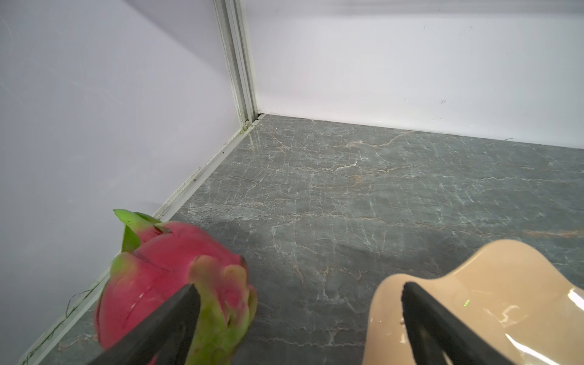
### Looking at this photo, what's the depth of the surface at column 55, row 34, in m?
approx. 0.198 m

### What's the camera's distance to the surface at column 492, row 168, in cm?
approx. 29.7 cm

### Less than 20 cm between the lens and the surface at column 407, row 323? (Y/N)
Y

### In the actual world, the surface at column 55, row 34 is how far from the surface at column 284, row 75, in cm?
approx. 32.2 cm

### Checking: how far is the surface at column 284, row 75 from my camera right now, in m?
approx. 0.429 m

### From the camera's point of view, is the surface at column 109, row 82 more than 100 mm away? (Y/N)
Y

